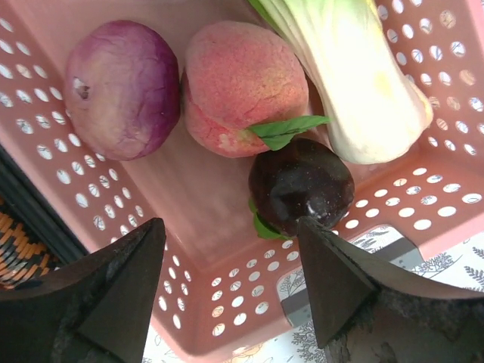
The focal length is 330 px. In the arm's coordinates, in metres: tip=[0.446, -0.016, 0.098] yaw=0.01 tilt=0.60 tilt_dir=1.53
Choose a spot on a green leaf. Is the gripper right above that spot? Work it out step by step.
Green leaf: at (277, 132)
Where the gripper would land: (227, 176)
Offset right in the image: about 0.024 m
Offset up in the image: about 0.039 m
Image right, in the arm's axes = (cos(yaw), sin(yaw)) = (cos(0.01), sin(0.01)) = (1.000, 0.010)
Image up, in the arm's axes = (-sin(yaw), cos(yaw)) = (-0.010, 1.000)
Move = offset right * image right + offset up * image up = 0.024 * (1.000, 0.010) + 0.039 * (-0.010, 1.000) = (0.024, 0.039) m
Goal = tip + move = (0.446, -0.016) + (0.024, 0.039) = (0.470, 0.023) m
Length of the move = sqrt(0.024^2 + 0.039^2) = 0.046 m
Lined up (within 0.02 m)? 0.046 >= 0.02, so no
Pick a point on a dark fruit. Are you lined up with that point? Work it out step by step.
Dark fruit: at (301, 181)
Where the gripper would land: (227, 176)
Offset right in the image: about 0.042 m
Offset up in the image: about 0.010 m
Image right, in the arm's axes = (cos(yaw), sin(yaw)) = (cos(0.01), sin(0.01)) = (1.000, 0.010)
Image up, in the arm's axes = (-sin(yaw), cos(yaw)) = (-0.010, 1.000)
Move = offset right * image right + offset up * image up = 0.042 * (1.000, 0.010) + 0.010 * (-0.010, 1.000) = (0.042, 0.010) m
Goal = tip + move = (0.446, -0.016) + (0.042, 0.010) = (0.488, -0.006) m
Length of the move = sqrt(0.042^2 + 0.010^2) = 0.043 m
Lined up (within 0.02 m)? 0.043 >= 0.02, so no
